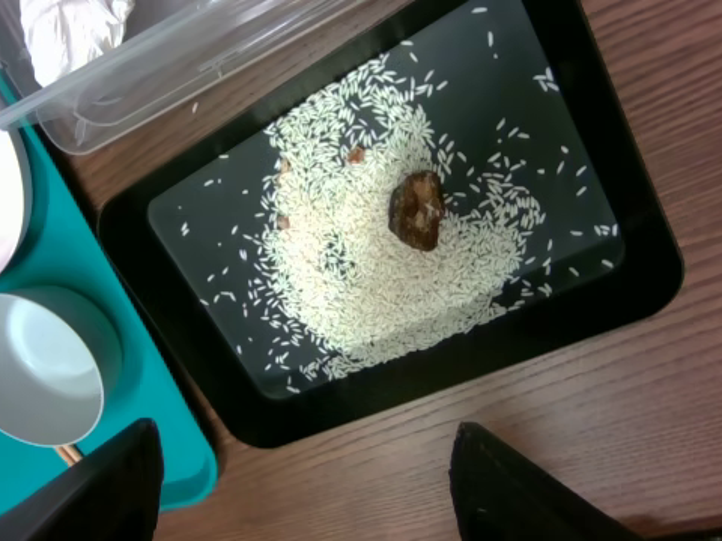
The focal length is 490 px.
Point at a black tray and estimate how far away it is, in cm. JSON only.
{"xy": [166, 262], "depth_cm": 32.7}
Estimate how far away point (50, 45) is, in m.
0.25
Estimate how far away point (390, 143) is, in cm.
27.2
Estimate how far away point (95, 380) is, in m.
0.37
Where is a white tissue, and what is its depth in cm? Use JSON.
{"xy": [72, 27], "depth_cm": 24.6}
